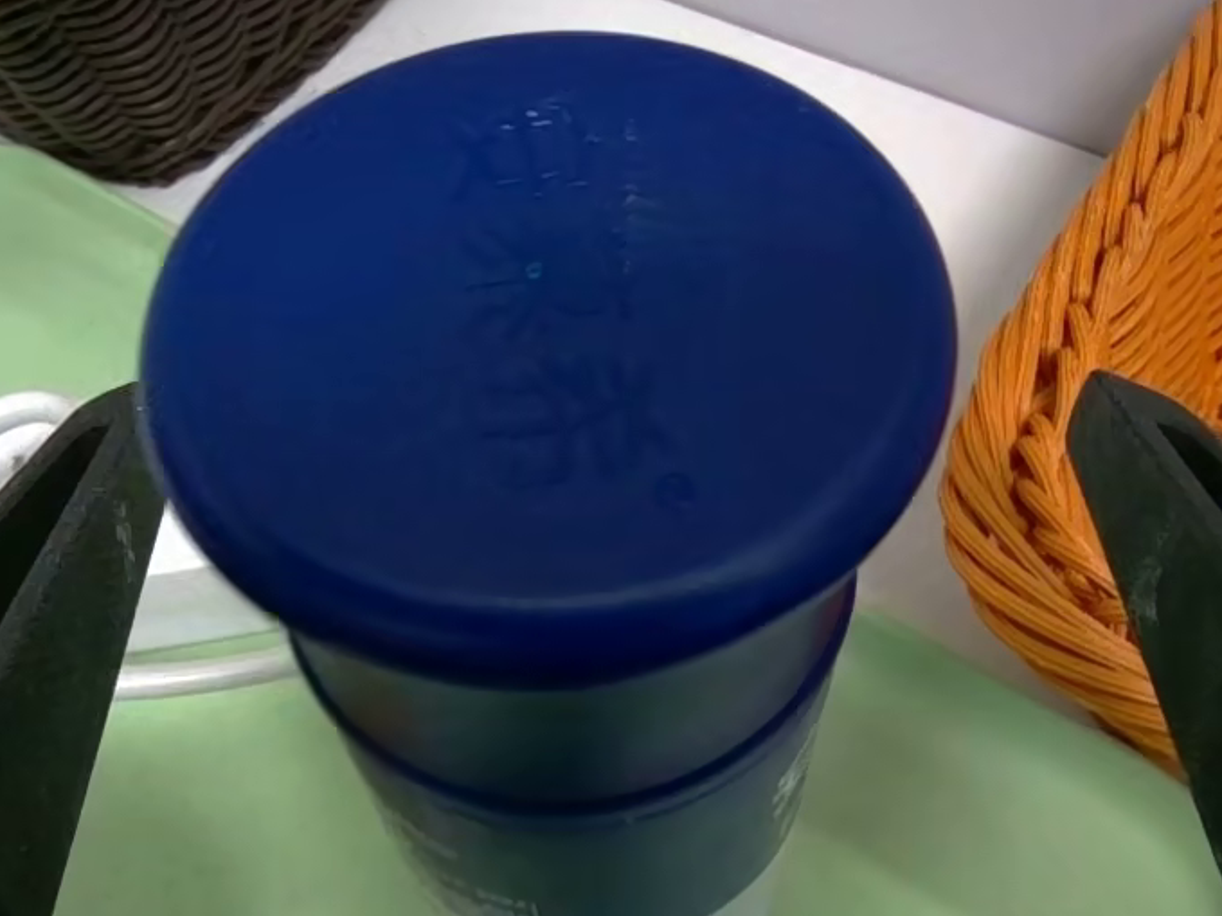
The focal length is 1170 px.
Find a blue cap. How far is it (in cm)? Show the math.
Pixel: (553, 339)
Opposite edges: (144, 360), (952, 360)
Size in the image = 952 - 144 = 808 px
Actual size: about 4.6 cm
Distance = focal length * actual size / size in the image = 1170 * 4.6 / 808 = 6.7 cm
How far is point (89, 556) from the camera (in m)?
0.10
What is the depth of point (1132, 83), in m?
0.30
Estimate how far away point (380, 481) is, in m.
0.06
